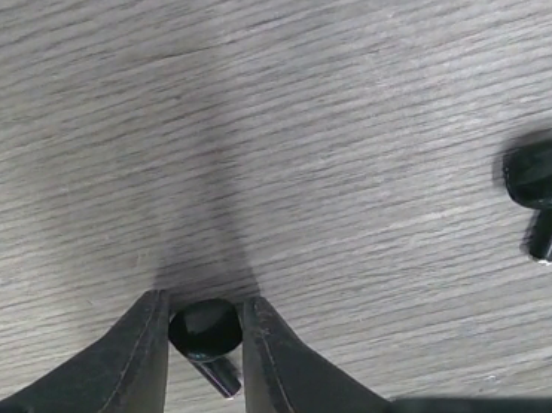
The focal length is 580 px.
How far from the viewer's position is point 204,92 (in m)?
0.129

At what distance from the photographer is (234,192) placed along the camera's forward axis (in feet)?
0.453

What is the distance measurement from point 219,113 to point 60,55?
0.121 feet

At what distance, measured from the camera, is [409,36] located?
5.07 inches

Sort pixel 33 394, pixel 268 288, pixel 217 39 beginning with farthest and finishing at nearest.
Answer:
1. pixel 268 288
2. pixel 217 39
3. pixel 33 394

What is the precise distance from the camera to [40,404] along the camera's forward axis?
0.240ft

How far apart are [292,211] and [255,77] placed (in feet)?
0.107

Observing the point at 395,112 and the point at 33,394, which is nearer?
the point at 33,394

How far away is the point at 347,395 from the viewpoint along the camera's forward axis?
3.25 inches

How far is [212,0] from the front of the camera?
0.123 meters

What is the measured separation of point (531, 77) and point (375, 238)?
49mm

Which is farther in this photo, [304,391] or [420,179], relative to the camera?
[420,179]

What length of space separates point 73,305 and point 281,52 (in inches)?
3.21

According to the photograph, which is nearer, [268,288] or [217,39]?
[217,39]

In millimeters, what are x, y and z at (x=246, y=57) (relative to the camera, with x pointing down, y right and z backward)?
(-32, -7, -128)

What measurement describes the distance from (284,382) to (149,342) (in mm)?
32

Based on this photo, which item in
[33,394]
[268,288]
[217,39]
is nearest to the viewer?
[33,394]

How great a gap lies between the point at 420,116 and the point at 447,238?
31mm

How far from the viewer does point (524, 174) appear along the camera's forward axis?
0.133m

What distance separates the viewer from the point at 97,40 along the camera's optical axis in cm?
12.4

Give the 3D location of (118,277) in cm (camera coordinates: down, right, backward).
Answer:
(1.8, -4.0, -14.4)

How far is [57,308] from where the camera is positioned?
0.146 m

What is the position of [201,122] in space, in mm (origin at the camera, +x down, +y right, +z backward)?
(-19, -17, -132)
